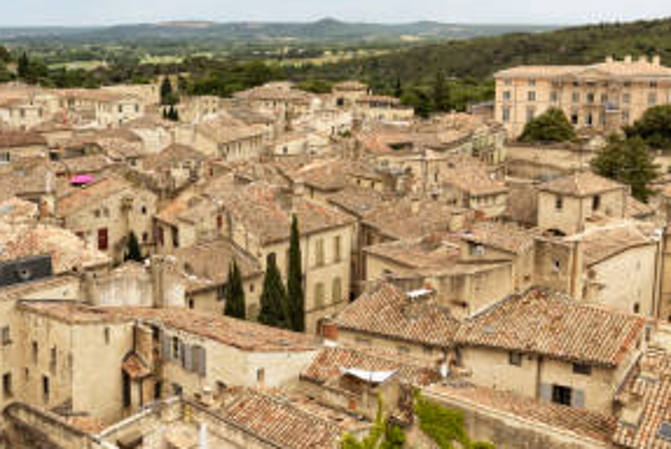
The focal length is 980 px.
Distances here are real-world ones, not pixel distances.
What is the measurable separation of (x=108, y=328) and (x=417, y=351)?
10618 mm

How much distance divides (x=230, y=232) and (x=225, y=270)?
13.4 ft

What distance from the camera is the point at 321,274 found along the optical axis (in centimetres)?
5234

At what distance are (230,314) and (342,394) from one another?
16574 mm

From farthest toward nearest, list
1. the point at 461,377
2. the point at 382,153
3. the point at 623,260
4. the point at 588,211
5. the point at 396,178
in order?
the point at 382,153 → the point at 396,178 → the point at 588,211 → the point at 623,260 → the point at 461,377

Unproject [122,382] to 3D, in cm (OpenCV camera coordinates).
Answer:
(-717, 531, 3223)

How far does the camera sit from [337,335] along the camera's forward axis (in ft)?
116

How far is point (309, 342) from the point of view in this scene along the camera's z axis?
32405mm

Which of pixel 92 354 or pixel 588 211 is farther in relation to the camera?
pixel 588 211

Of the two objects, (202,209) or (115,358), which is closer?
(115,358)

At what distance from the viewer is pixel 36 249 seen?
37.1 meters

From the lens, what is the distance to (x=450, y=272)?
37.3 metres

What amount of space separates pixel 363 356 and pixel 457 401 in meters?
5.02

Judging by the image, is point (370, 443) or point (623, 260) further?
point (623, 260)

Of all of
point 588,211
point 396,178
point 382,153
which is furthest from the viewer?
point 382,153

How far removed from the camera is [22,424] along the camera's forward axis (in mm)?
28609

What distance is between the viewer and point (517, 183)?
68.9 m

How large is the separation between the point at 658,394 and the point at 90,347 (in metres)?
17.1

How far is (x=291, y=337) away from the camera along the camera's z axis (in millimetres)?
33559

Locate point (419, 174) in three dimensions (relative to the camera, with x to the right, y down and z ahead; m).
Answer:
(5.63, -3.34, 68.83)

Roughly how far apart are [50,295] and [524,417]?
57.1 ft

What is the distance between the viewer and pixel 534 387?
99.1 ft

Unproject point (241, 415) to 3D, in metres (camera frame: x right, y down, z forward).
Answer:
(-2.64, 5.41, 27.41)
